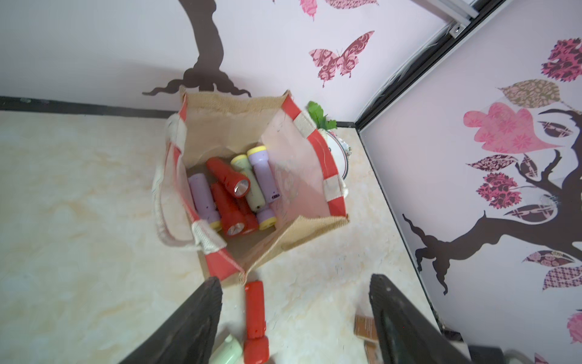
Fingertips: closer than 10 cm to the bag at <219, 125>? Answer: No
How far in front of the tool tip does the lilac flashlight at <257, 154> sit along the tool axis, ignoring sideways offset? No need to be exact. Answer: Roughly 37 cm ahead of the tips.
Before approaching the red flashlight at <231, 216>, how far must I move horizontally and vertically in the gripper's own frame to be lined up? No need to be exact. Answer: Aligning the claw with the red flashlight at <231, 216> in the gripper's frame takes 12 cm to the left and 16 cm down.
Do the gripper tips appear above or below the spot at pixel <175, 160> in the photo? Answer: The gripper tips appear below the spot at pixel <175, 160> in the photo.
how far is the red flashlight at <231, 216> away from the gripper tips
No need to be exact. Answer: Roughly 34 cm.
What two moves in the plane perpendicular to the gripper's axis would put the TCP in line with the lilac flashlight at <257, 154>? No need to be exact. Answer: It's 8 cm to the left and 8 cm down in the gripper's frame.
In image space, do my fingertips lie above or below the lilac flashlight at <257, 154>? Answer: In the frame, the fingertips are below the lilac flashlight at <257, 154>.
